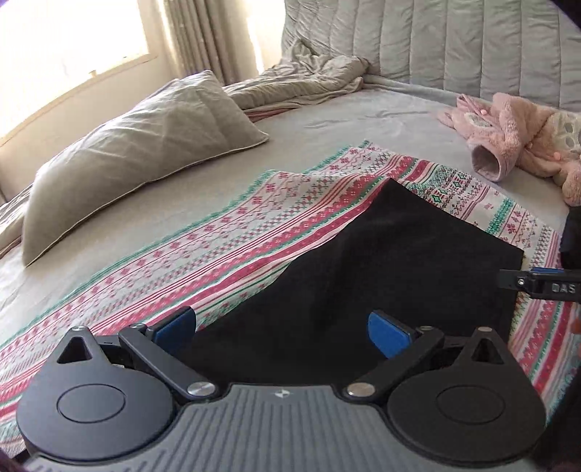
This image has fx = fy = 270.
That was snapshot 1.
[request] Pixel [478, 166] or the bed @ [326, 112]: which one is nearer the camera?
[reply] Pixel [478, 166]
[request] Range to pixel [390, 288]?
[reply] Approx. 24.3 centimeters
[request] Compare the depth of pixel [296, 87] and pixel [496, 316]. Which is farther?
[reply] Pixel [296, 87]
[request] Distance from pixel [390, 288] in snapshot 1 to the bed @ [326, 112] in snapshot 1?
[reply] Approx. 62.3 centimeters
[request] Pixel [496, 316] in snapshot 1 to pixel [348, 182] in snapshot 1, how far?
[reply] Approx. 25.4 centimeters
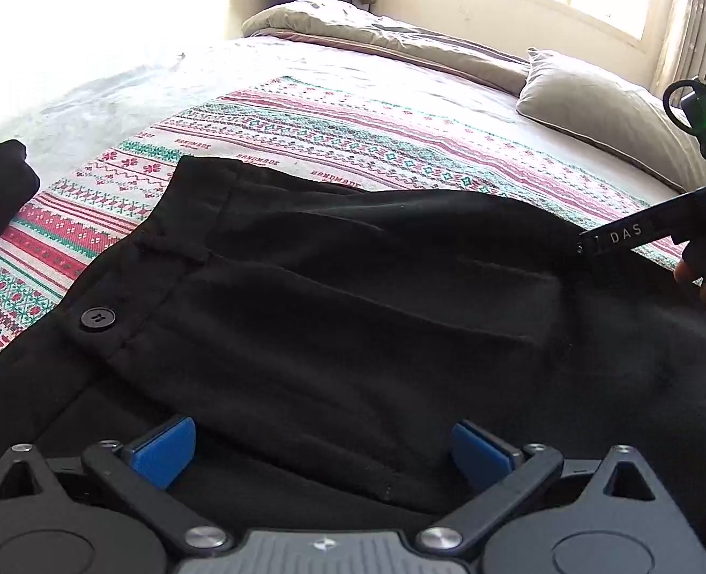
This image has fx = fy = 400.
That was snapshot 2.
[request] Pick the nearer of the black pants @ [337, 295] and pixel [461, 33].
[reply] The black pants @ [337, 295]
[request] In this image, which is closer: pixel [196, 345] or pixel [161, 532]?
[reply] Pixel [161, 532]
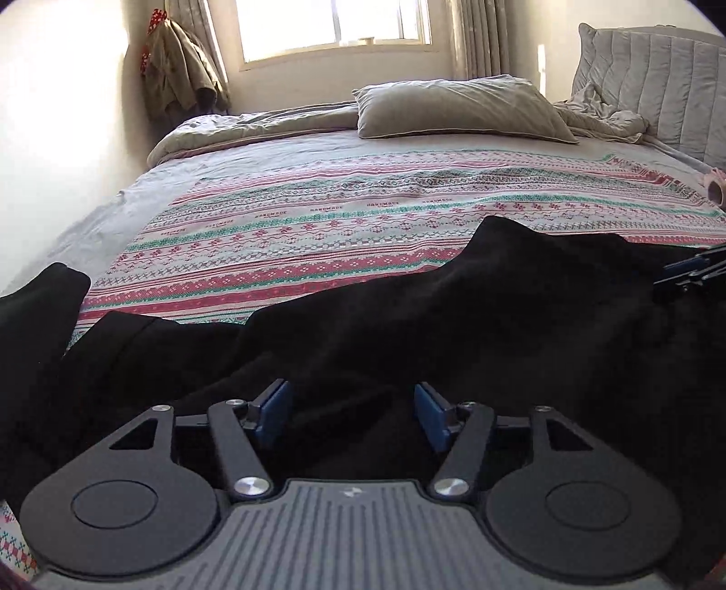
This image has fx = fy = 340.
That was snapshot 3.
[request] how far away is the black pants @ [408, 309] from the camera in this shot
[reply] Approx. 18.9 centimeters
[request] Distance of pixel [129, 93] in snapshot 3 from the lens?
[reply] Approx. 142.9 centimeters
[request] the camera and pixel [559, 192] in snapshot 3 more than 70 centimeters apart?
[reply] No
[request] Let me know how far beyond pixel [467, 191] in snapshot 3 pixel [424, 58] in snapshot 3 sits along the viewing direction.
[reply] Approx. 150.7 centimeters
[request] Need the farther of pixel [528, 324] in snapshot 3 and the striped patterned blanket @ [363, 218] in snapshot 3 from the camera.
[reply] The striped patterned blanket @ [363, 218] in snapshot 3
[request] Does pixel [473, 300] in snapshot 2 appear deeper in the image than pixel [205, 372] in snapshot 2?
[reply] Yes
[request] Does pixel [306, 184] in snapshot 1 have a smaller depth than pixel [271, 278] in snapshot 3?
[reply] No
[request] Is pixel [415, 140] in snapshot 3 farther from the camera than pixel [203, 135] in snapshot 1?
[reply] Yes
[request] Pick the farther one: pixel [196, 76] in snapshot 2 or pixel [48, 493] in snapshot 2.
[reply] Pixel [196, 76] in snapshot 2
